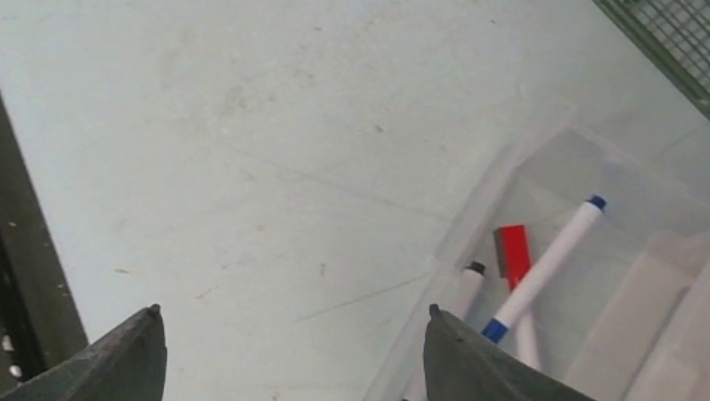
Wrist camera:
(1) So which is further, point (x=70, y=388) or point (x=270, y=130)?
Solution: Point (x=270, y=130)
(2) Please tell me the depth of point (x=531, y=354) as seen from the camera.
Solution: 0.293 m
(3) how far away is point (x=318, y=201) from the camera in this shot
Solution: 0.314 m
